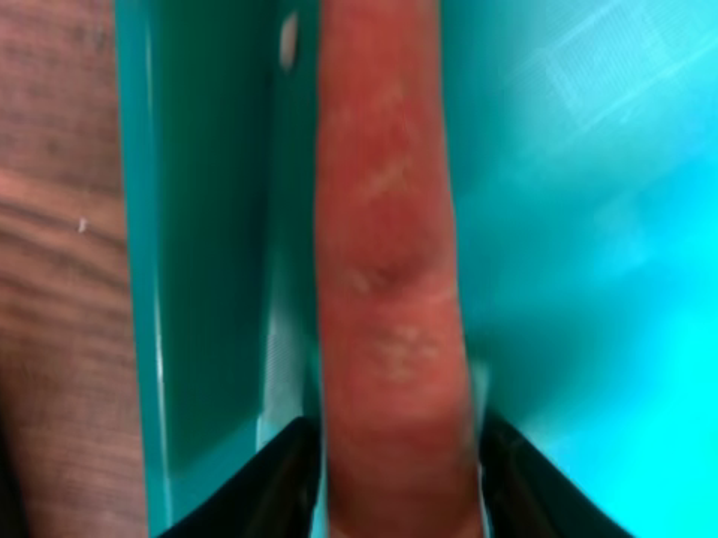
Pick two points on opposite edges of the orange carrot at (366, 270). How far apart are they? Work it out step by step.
Actual size ~ 2.1 cm
Opposite edges: (318, 273), (455, 265)
Size in pixels = sqrt((455 - 318)**2 + (273 - 265)**2) = 137 px
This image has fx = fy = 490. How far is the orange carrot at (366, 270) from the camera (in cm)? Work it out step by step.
Depth = focal length * actual size / size in pixels = 490 * 2.1 / 137 = 7.5 cm
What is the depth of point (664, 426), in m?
0.10
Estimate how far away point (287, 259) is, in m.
0.09
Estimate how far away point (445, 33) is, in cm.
7.4
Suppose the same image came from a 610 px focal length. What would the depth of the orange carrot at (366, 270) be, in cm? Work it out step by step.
Depth = focal length * actual size / size in pixels = 610 * 2.1 / 137 = 9.4 cm
